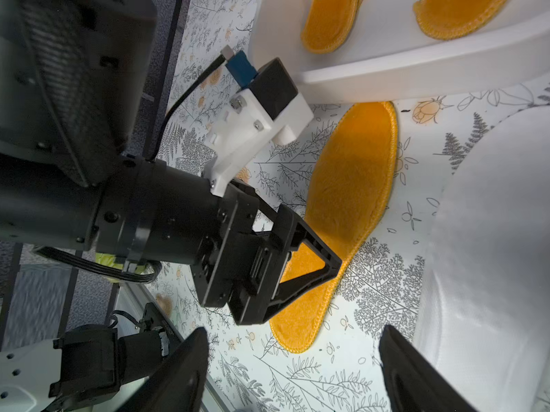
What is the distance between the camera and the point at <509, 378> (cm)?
11.9 cm
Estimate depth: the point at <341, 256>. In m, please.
0.200 m
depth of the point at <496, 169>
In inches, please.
5.4 in
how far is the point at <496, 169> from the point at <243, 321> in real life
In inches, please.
7.1 in
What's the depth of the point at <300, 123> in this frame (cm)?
16.3 cm
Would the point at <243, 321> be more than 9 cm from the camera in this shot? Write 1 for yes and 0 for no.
1
